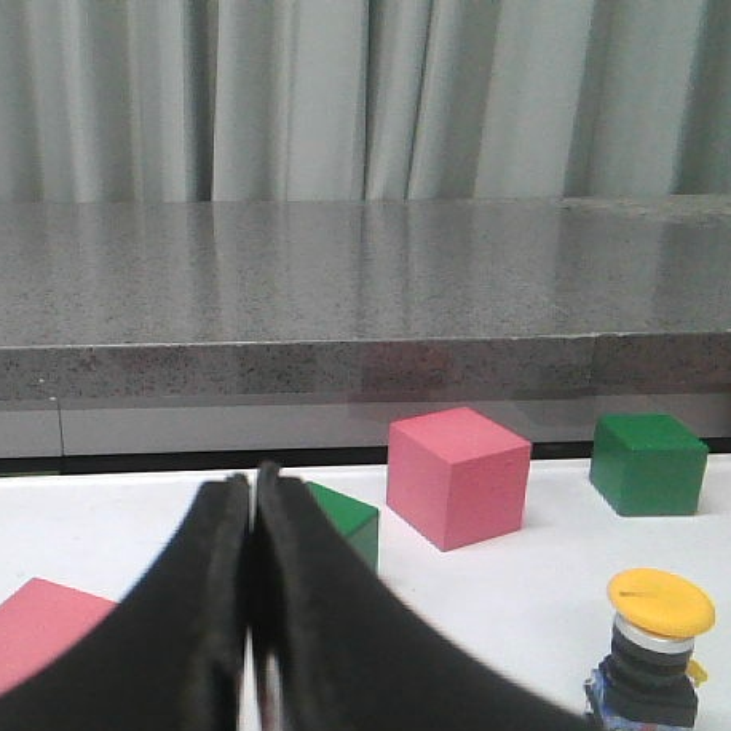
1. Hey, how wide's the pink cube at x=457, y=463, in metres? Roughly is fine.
roughly 0.08 m
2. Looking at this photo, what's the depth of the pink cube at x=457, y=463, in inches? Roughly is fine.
It's about 18 in away.
